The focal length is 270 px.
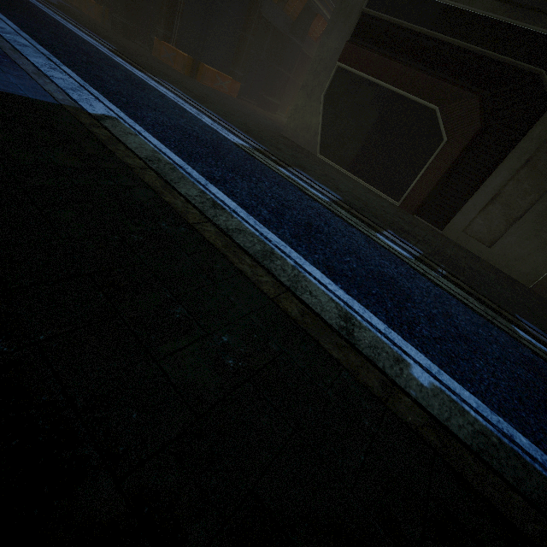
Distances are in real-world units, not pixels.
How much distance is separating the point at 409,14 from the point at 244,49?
9828mm

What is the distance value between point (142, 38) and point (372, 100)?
599 inches

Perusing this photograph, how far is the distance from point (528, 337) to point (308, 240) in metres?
4.64

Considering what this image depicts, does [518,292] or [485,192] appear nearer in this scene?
[518,292]

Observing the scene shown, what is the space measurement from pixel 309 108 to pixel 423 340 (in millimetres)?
11555

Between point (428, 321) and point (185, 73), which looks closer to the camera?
point (428, 321)

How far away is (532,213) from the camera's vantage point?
332 inches

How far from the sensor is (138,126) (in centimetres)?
482

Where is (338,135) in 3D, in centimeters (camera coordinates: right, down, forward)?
(270, -570, 1129)

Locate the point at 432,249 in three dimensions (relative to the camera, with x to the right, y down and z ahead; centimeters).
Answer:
(416, -64, 714)

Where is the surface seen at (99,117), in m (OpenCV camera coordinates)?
(-2.82, -2.53, 4.44)

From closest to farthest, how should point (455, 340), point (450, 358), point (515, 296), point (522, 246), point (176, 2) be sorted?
point (450, 358)
point (455, 340)
point (515, 296)
point (522, 246)
point (176, 2)

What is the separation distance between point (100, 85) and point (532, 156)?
38.2 feet

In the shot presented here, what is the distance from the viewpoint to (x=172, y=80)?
1089 cm

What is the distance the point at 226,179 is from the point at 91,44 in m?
9.83

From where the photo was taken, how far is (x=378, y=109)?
33.7 feet

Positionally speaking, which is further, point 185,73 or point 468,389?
point 185,73

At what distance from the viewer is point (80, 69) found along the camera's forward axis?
624cm

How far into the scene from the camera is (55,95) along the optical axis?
4227mm

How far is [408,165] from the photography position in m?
10.1

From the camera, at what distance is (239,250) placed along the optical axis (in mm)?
2961

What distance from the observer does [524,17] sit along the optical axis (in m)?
7.66

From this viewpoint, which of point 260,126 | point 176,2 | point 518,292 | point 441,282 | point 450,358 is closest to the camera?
point 450,358
